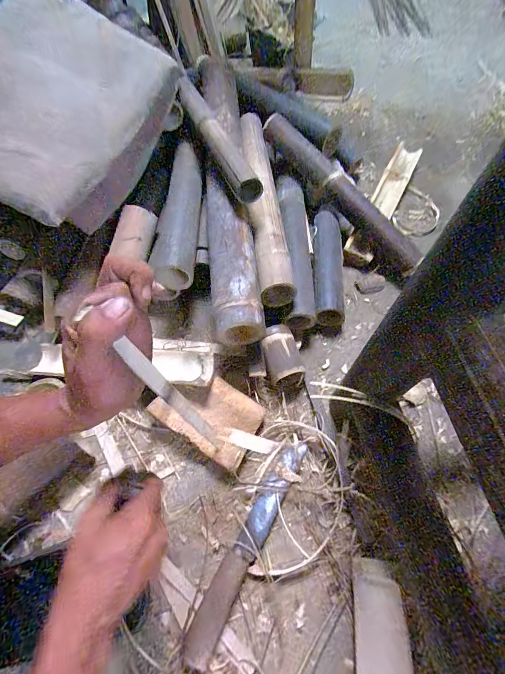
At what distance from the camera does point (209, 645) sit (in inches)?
16.01

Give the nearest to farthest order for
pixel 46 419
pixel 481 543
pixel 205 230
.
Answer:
pixel 46 419
pixel 481 543
pixel 205 230

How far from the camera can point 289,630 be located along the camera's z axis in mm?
427

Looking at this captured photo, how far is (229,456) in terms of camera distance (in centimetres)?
50.0

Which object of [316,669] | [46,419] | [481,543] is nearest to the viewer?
[46,419]

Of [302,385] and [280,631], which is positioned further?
[302,385]

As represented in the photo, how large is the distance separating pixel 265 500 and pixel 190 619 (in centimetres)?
17.4

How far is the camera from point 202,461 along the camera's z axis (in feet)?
1.731

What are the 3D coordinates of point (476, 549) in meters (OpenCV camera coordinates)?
(0.324, 0.308, 0.461)

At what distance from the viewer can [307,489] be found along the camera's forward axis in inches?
19.61

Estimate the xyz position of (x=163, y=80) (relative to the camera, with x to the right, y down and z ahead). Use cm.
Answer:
(-17.5, -50.6, 62.8)

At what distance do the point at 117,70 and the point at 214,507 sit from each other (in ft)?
2.624

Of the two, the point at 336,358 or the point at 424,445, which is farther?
the point at 336,358

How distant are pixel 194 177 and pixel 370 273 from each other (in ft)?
1.414

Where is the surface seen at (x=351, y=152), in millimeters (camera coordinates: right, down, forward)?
(273, -507, 876)

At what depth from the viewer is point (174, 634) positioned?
415mm

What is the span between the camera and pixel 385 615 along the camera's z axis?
419 mm

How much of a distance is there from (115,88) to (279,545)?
2.909 feet

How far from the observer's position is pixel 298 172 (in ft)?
2.448

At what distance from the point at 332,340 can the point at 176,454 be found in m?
0.360

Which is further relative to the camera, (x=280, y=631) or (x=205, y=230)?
(x=205, y=230)

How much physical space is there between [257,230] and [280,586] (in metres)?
0.579

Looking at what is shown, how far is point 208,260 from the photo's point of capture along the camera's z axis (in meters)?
0.632
